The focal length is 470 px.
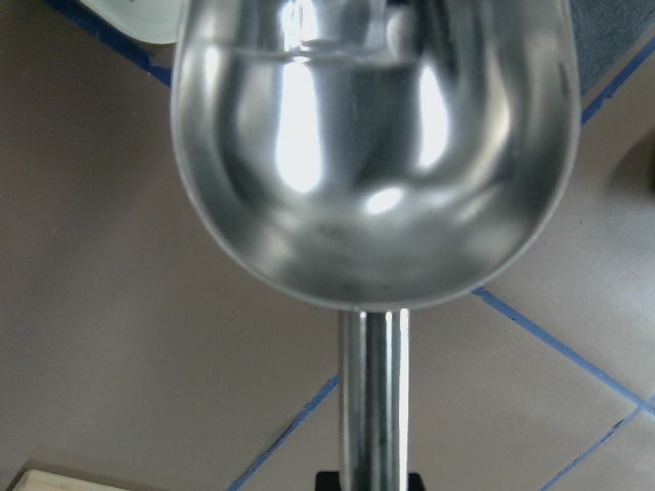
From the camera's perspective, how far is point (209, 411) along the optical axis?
412 mm

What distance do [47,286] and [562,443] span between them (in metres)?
0.59

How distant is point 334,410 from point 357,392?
14.16 inches

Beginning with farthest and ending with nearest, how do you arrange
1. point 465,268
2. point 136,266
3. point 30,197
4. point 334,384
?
point 334,384
point 136,266
point 30,197
point 465,268

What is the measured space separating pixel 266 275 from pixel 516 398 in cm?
47.7

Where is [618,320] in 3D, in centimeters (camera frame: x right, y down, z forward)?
(30.2, 8.0, 49.3)

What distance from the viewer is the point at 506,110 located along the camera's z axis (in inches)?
5.12

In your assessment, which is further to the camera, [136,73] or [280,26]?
[136,73]

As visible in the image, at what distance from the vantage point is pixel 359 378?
114mm

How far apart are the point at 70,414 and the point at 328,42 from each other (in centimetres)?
36.8

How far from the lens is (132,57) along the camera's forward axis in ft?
0.86

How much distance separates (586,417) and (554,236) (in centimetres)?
29.5

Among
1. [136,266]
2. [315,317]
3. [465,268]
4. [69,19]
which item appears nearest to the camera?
[465,268]

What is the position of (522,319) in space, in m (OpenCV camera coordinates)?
(0.186, 0.073, 0.454)

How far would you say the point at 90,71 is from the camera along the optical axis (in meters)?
0.26

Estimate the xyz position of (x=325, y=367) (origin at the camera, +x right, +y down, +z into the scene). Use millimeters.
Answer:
(-3, 110, 421)

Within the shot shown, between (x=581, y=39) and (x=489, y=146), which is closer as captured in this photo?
(x=489, y=146)

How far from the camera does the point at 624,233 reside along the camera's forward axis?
43.1 cm

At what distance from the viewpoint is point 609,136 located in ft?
1.22

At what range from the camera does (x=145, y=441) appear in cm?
41.0

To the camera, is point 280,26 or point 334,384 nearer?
point 280,26

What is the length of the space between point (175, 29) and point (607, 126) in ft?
1.05

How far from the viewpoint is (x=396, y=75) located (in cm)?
13.9
